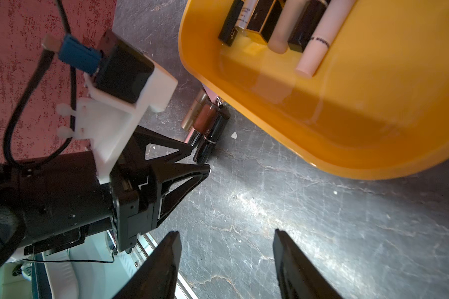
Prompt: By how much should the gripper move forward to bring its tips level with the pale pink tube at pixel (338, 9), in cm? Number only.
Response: 11.7

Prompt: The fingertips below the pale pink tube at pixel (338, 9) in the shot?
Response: yes

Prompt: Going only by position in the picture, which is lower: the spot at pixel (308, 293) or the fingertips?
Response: the spot at pixel (308, 293)

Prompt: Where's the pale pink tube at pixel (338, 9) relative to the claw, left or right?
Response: right

